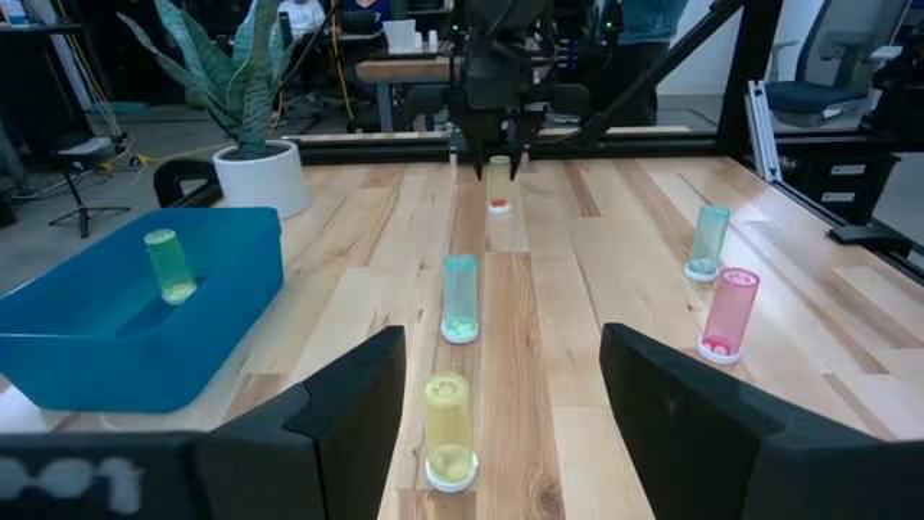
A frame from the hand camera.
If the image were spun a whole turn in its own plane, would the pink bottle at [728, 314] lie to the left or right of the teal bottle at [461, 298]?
right
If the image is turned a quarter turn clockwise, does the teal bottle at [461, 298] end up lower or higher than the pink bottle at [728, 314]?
higher
